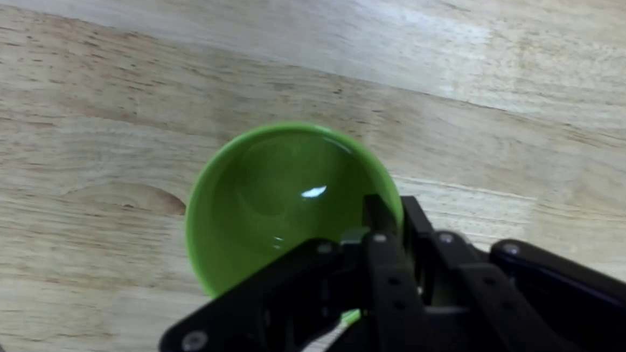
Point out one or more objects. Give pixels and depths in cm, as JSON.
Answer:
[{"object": "lime-green mug", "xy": [282, 211], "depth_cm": 23.8}]

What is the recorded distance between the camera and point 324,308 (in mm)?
122

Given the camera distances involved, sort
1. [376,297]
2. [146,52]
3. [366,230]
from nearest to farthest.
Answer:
[376,297], [366,230], [146,52]

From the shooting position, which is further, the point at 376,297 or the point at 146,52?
the point at 146,52

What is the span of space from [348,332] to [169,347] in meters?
0.038

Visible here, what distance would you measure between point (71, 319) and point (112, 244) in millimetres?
59

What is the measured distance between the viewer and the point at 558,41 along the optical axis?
0.239 metres

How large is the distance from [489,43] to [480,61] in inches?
0.44

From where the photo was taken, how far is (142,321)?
0.259m

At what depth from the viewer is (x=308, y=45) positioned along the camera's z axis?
23.1 centimetres

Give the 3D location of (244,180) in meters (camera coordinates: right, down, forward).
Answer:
(-0.040, 0.003, 0.230)

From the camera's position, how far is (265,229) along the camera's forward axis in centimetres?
23.6

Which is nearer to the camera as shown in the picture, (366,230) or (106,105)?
(366,230)

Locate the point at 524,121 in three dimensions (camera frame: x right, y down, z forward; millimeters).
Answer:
(134, -34, 247)

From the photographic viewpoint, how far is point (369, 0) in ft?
0.747

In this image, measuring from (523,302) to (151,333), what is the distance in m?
0.243

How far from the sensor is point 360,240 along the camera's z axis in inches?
5.19

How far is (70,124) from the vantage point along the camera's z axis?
0.761ft
